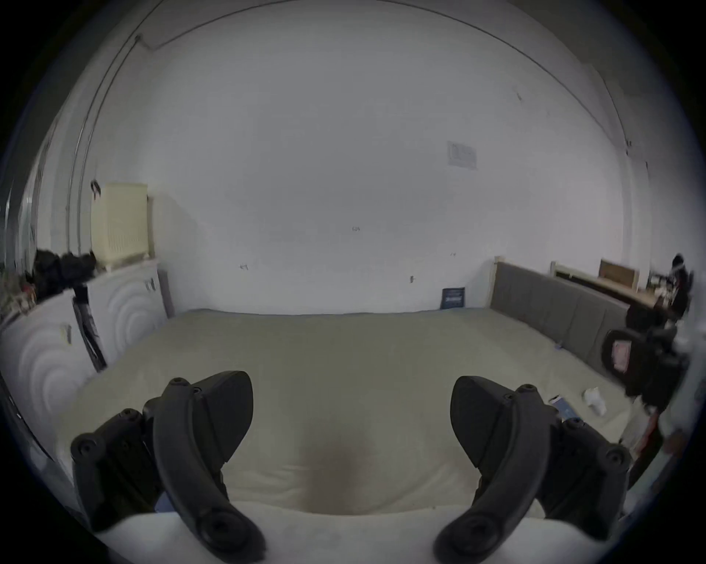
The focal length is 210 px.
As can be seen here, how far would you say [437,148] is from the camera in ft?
3.332

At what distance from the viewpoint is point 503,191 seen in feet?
3.674

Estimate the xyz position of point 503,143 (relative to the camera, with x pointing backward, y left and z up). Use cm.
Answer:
(-102.4, -109.1, 101.6)

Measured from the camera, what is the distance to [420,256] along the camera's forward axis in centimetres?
117.5

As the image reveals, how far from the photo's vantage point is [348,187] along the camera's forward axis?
1.037 metres

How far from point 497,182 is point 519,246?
0.514 metres

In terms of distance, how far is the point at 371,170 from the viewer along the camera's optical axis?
1.024m

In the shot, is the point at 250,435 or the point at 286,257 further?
the point at 286,257

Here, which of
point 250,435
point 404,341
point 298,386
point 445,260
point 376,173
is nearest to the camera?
point 250,435

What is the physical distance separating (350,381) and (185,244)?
1233 mm

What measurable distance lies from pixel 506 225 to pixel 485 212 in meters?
0.228

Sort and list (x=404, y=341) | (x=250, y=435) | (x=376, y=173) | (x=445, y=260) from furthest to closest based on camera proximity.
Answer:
(x=445, y=260) > (x=376, y=173) > (x=404, y=341) > (x=250, y=435)

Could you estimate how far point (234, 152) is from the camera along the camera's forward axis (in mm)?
904

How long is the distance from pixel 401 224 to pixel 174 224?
1.400 m

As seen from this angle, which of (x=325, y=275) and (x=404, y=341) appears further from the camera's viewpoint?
(x=325, y=275)

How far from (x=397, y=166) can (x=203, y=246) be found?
1.215m

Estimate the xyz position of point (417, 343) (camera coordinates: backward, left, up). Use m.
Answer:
(-0.836, -0.273, -0.259)

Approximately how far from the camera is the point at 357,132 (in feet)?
3.134

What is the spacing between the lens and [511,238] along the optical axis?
1.213 metres

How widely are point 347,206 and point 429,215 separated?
47.6cm

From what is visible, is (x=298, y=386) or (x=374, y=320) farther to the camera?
(x=374, y=320)

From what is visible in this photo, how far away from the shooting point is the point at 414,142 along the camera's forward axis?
997 mm

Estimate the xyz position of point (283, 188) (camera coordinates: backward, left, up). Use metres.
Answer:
(-1.002, 0.372, 0.503)
